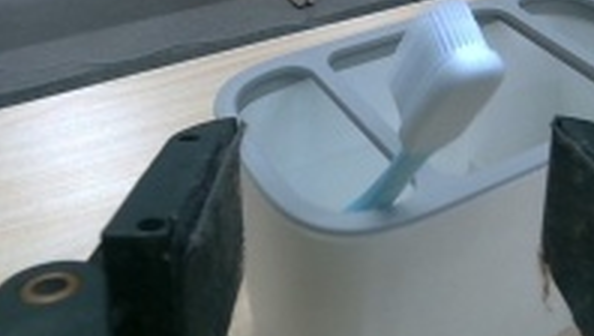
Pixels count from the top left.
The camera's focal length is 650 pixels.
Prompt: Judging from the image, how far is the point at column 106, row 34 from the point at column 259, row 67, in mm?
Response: 1679 mm

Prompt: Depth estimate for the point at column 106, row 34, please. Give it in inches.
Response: 69.6 in

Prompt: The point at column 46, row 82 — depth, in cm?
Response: 160.7 cm

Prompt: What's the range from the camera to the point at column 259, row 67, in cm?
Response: 19.8 cm

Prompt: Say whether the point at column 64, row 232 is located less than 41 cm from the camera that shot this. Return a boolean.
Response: true

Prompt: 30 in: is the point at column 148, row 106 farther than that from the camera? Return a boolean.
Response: false

